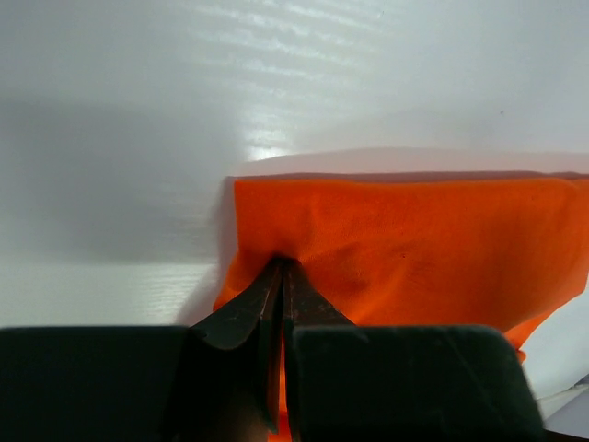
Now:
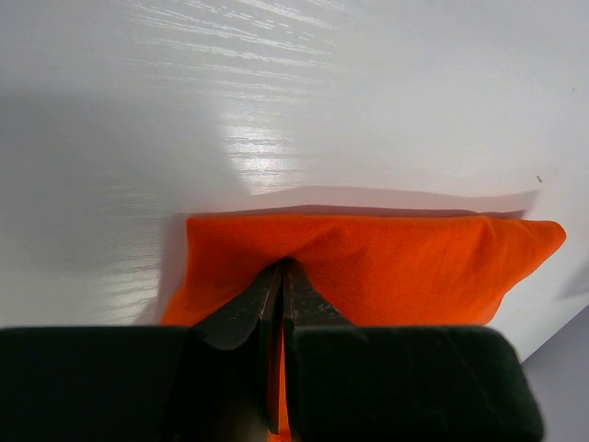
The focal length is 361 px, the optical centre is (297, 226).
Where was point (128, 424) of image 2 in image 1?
on the gripper
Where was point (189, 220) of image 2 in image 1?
moved
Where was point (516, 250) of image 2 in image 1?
out of view
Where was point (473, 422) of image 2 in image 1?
on the gripper
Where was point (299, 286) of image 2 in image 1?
on the gripper
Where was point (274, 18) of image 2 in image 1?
out of view
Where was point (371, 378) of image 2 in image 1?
on the gripper
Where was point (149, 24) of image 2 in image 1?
out of view
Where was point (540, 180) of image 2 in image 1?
out of view
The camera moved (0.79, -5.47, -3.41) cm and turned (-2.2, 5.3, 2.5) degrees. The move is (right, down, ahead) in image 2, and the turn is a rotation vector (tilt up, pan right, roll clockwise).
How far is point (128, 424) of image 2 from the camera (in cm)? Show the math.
Match in image 1: it moves with the camera, so can't triangulate
Depth by eye ≈ 2.9 cm
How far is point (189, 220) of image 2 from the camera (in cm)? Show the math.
Match in image 1: it moved, so can't triangulate
Depth by eye ≈ 11.6 cm
